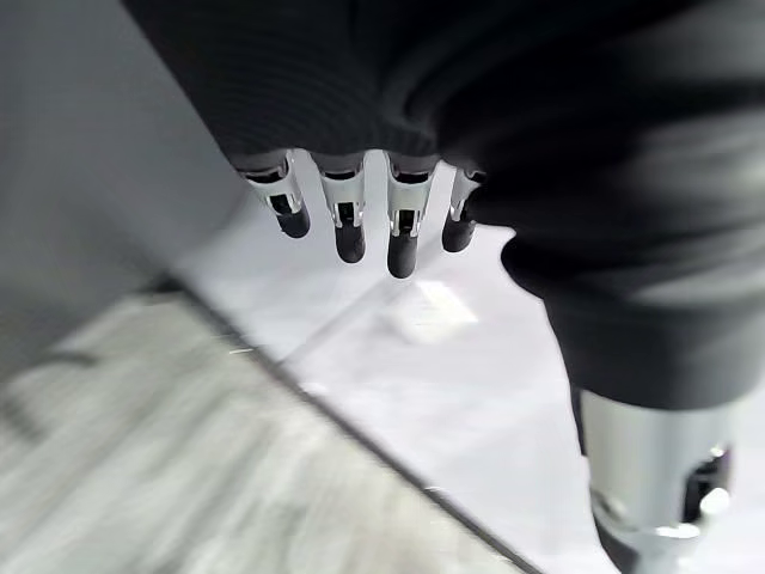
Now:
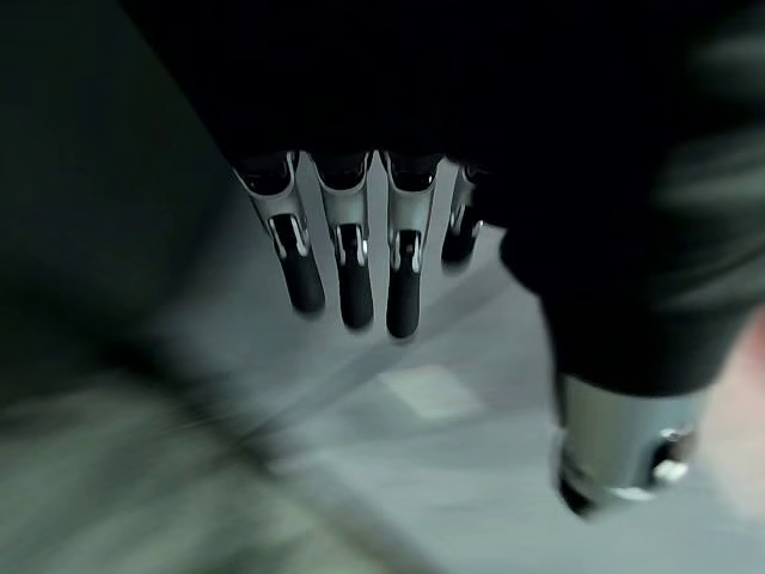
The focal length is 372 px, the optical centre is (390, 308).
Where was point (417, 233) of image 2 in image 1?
on the gripper
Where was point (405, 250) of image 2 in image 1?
on the gripper
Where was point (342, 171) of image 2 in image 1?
on the gripper
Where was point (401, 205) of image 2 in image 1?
on the gripper
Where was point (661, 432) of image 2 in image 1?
on the gripper
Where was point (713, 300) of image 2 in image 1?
on the gripper
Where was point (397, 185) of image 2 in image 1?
on the gripper
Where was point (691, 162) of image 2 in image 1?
on the gripper
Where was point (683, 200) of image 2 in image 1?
on the gripper
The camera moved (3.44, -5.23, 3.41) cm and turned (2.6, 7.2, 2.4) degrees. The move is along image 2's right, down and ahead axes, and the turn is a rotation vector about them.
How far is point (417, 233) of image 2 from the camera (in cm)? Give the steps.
In image 1: it moves with the camera, so can't triangulate
Estimated depth ≈ 15.3 cm
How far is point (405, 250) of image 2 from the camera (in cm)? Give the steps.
In image 1: it moves with the camera, so can't triangulate
Estimated depth ≈ 15.9 cm
